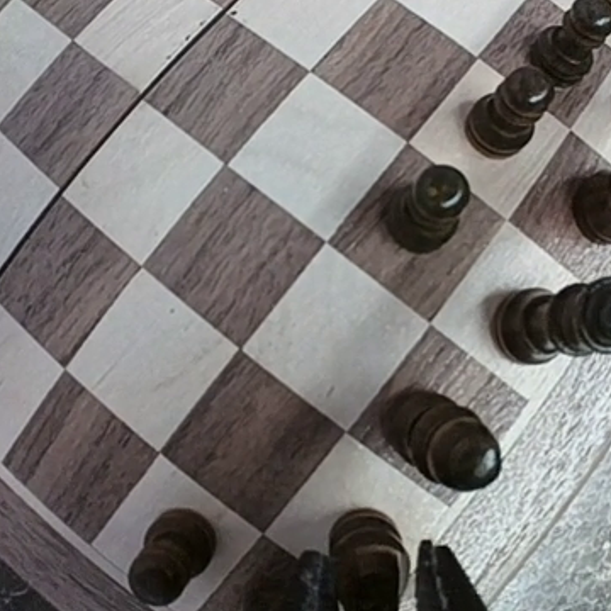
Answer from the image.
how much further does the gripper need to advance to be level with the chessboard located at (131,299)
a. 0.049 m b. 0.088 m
a
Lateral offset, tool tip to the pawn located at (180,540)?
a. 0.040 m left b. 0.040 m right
a
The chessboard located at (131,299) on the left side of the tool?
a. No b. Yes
b
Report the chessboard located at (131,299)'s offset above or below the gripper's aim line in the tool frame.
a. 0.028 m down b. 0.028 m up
b
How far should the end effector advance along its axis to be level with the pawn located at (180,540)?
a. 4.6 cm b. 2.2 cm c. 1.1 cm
c
